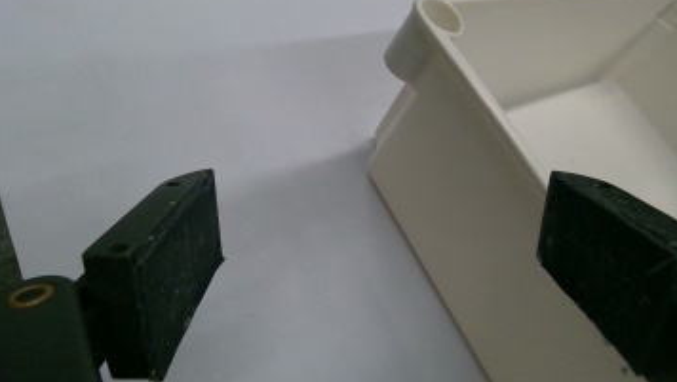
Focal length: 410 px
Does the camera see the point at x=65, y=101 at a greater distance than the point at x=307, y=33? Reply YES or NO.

NO.

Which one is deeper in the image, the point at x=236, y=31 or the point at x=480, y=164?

The point at x=236, y=31.

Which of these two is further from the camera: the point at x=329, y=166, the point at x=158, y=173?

The point at x=329, y=166.

